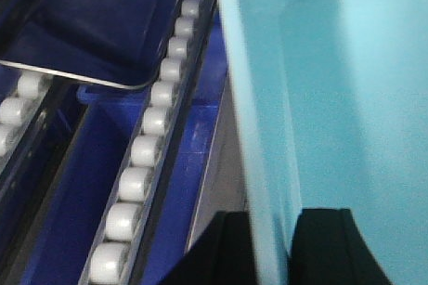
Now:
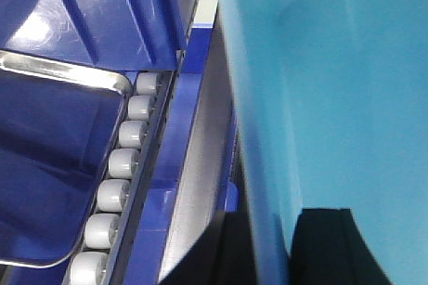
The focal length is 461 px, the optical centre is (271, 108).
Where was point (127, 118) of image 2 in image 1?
[181, 15]
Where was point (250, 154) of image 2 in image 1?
moved
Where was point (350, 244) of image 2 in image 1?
on the gripper
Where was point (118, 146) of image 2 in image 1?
[174, 37]
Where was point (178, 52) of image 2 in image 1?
out of view
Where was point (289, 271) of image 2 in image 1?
on the gripper
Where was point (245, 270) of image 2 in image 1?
on the gripper
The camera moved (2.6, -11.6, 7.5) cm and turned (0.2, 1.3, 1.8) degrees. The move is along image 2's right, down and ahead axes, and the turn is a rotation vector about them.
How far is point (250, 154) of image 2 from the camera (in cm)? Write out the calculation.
Same point in image 1: it moved, so can't triangulate
Depth ≈ 10.7 cm
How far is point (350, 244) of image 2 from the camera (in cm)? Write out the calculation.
Same point in image 1: it moves with the camera, so can't triangulate
Depth ≈ 9.2 cm
